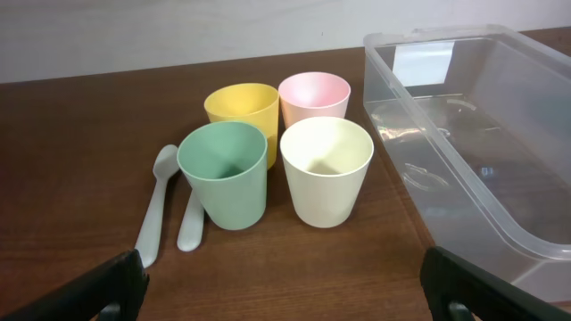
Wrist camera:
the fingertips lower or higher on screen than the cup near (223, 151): lower
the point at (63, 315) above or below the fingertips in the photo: below
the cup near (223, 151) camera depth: 27.9 centimeters
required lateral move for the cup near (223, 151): left
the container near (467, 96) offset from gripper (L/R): 26.8 centimeters right
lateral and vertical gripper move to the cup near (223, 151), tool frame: 6.0 centimeters left; 4.2 centimeters down
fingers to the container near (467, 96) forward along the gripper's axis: 35.6 centimeters
